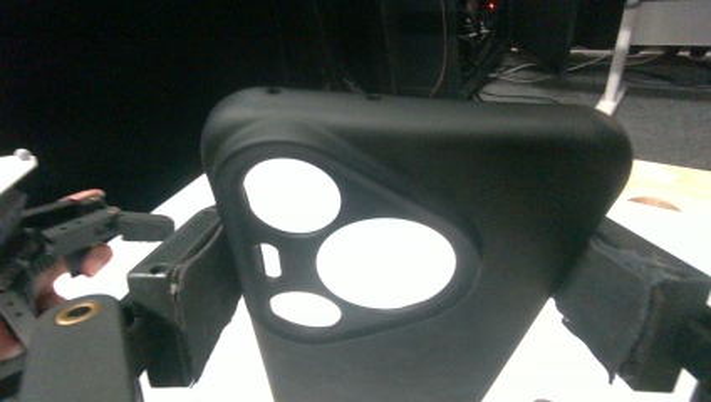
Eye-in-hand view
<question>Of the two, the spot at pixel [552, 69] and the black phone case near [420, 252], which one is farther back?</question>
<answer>the spot at pixel [552, 69]</answer>
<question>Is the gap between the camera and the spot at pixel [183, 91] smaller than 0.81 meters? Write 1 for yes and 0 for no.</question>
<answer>0</answer>
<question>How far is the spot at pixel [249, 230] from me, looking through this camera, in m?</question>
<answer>0.072 meters</answer>
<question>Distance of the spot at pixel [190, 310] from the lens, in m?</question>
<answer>0.070 meters</answer>
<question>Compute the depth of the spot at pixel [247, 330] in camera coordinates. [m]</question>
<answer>0.339 meters</answer>
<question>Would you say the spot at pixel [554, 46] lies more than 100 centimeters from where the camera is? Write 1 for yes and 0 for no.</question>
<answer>1</answer>
